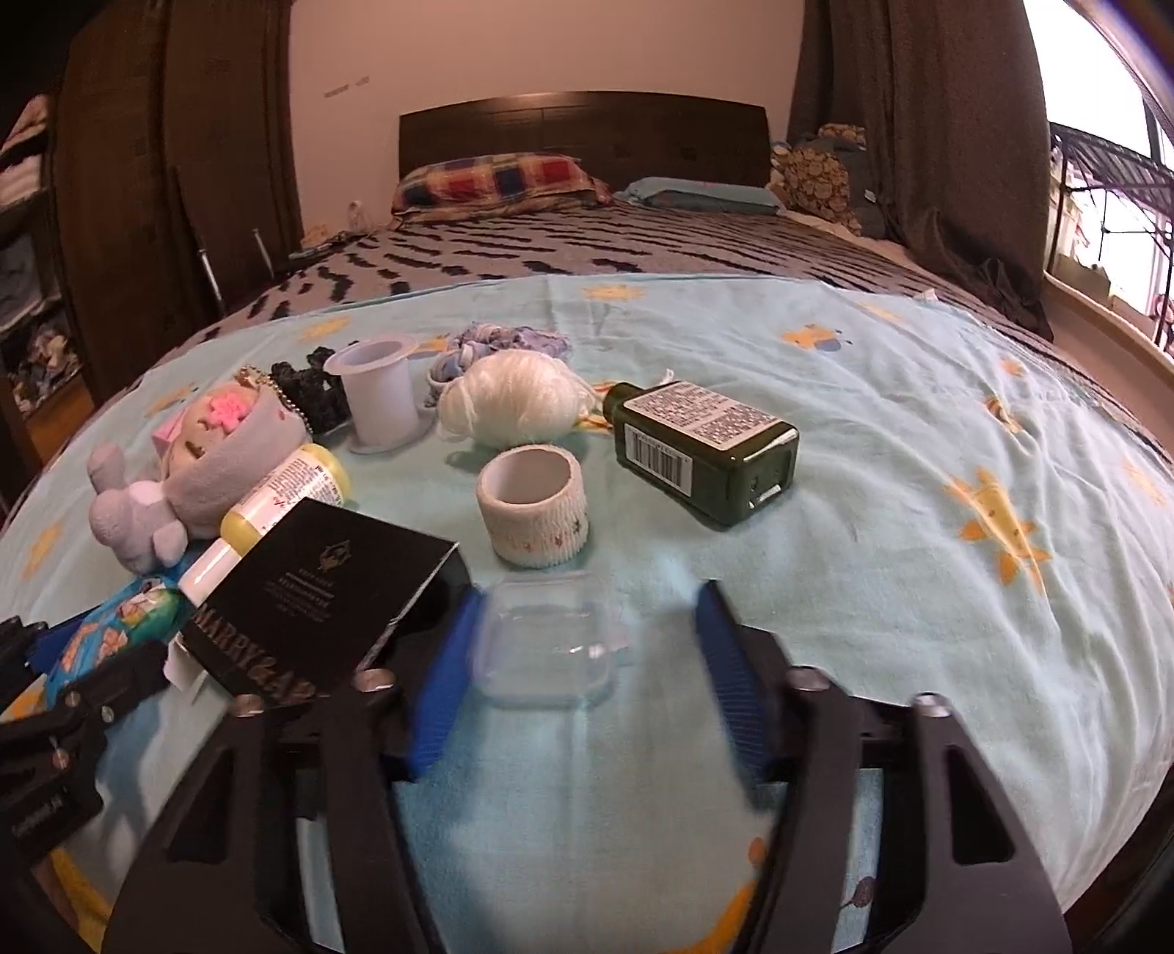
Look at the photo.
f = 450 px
Input: Suppose a leash fixed at the camera lets a toy go as far as the tape roll at most. Could the toy get to the white cup?
Output: no
Input: If the photo were rotated 180 degrees, would the white yarn ball be to the right or left of the green bottle near (705,448)?
Output: right
Input: Which side of the green bottle near (705,448) is the white yarn ball not on, left or right?
Output: right
Input: If a background remover erased everything farther away than the nearer of the white cup and the tape roll, would the white cup be erased?
Output: yes
